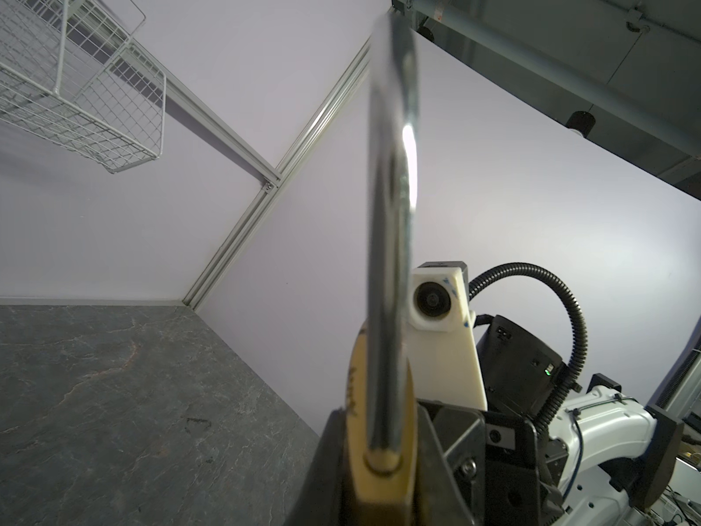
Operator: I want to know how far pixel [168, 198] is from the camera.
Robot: Its depth is about 24.5 inches.
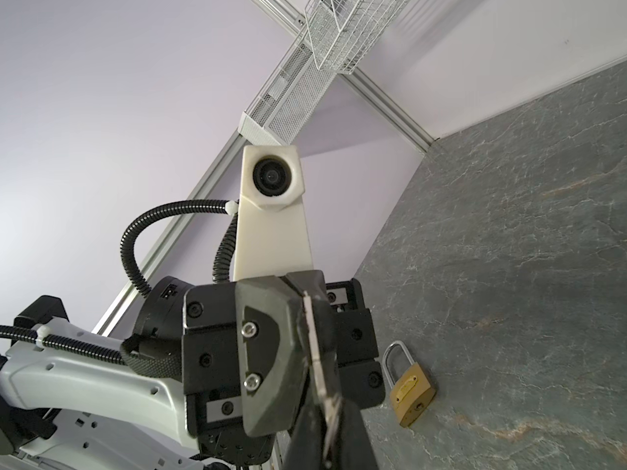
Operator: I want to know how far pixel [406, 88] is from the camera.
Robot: Its depth is about 30.0 inches.
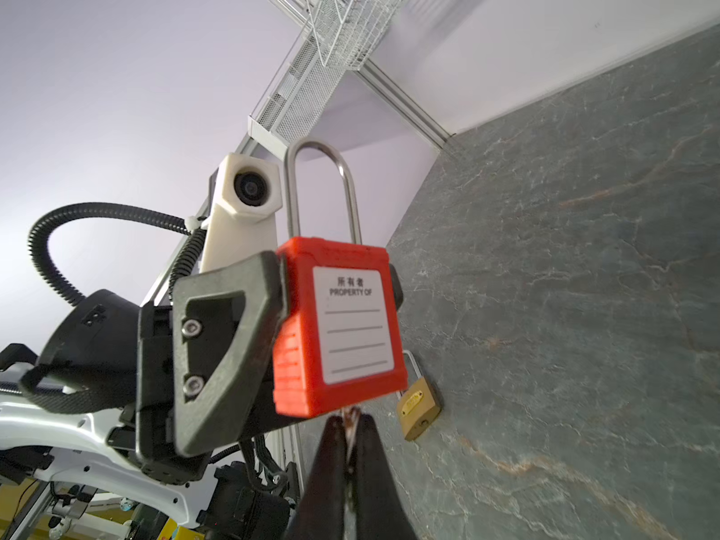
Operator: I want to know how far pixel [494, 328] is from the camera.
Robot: Its depth is about 13.6 inches.
